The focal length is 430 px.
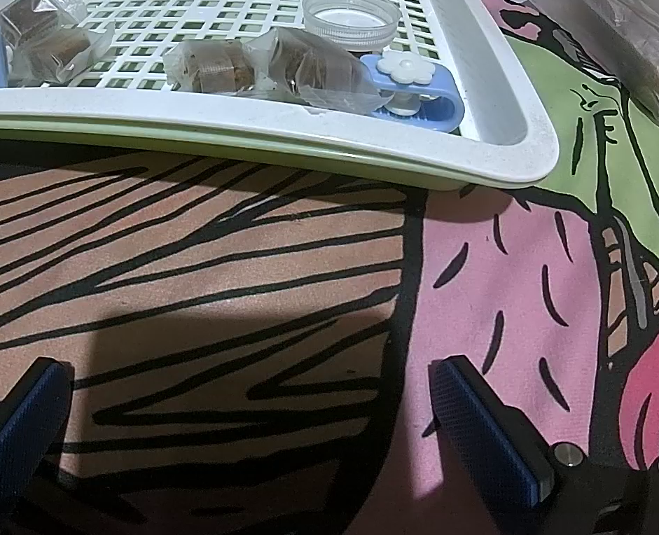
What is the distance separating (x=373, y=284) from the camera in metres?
0.13

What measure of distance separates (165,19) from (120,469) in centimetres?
21.5

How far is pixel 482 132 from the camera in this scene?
0.17m

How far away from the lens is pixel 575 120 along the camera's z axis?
0.685 ft

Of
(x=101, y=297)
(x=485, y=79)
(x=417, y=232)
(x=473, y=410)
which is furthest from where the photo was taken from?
(x=485, y=79)

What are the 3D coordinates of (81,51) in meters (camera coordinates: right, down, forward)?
(-0.108, -0.097, 0.151)

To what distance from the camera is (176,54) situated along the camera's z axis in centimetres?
14.3

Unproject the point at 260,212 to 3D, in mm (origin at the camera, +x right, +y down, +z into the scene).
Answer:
(-23, -19, 143)

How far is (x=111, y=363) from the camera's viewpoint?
0.353ft

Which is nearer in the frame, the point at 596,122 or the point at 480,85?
the point at 480,85

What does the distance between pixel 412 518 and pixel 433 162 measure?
0.10 m

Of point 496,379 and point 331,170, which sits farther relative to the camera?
point 331,170

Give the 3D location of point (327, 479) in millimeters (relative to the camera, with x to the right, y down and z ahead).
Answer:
(1, 54, 101)

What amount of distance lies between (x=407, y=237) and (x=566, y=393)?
0.253ft

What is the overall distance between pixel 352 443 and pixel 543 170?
100mm

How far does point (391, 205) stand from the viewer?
0.15 metres

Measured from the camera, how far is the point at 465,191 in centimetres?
16.4

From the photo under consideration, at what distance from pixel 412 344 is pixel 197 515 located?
2.99 inches

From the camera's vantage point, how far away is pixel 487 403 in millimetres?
90

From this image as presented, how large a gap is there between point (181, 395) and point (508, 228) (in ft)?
0.42

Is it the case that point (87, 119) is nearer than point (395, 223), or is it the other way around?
point (87, 119)

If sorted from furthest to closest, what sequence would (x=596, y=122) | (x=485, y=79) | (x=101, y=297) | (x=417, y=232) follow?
(x=596, y=122) → (x=485, y=79) → (x=417, y=232) → (x=101, y=297)

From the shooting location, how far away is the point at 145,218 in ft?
0.44
